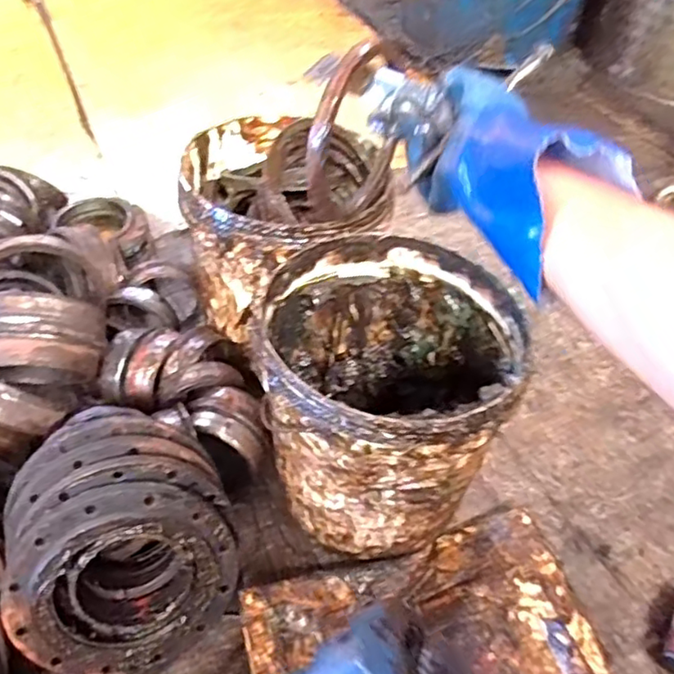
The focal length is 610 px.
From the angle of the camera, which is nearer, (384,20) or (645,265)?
(645,265)

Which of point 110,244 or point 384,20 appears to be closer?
point 110,244

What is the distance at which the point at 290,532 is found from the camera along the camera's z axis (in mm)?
828

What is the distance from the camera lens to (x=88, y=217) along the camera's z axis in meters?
1.125

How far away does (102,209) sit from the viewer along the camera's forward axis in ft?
3.732

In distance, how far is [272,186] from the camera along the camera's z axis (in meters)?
0.787

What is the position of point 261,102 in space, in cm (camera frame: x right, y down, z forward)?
(-18.7, -58.0, 151.8)

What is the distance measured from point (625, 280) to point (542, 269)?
0.178 feet

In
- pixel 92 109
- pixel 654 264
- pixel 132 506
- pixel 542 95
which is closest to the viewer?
pixel 654 264

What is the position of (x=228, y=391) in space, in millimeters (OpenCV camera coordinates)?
(-147, 74, 829)

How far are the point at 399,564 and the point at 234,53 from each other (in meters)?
1.411

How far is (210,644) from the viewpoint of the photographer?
73.3 cm

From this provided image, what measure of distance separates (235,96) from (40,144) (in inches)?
18.60

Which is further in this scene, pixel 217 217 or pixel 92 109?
pixel 92 109

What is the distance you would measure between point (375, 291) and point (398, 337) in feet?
0.274

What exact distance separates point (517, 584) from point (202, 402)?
46.4 cm

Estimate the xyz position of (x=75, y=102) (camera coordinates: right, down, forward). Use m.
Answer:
(-0.624, -0.559, 1.464)

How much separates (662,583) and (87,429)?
737 millimetres

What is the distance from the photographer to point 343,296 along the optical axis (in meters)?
0.828

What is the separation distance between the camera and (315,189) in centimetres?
59.0

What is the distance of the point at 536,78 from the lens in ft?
5.457

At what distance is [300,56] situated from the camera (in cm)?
165.3

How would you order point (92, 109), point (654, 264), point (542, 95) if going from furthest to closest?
1. point (542, 95)
2. point (92, 109)
3. point (654, 264)
